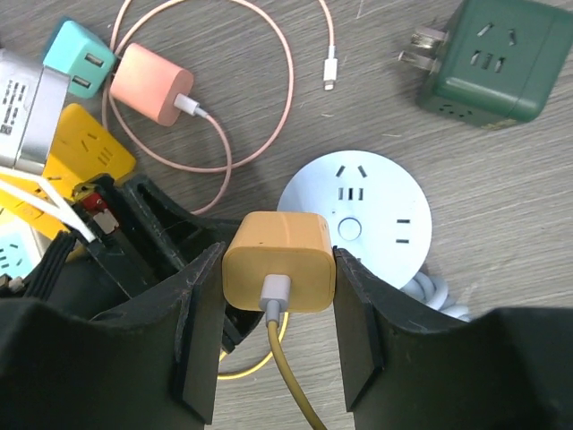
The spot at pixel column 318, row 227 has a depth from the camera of 14.9 centimeters.
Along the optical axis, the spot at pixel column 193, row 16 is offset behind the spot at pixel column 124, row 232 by 10.1 centimeters.
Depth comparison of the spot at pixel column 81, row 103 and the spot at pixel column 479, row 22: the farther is the spot at pixel column 81, row 103.
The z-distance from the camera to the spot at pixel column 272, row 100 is 25.5 centimeters.
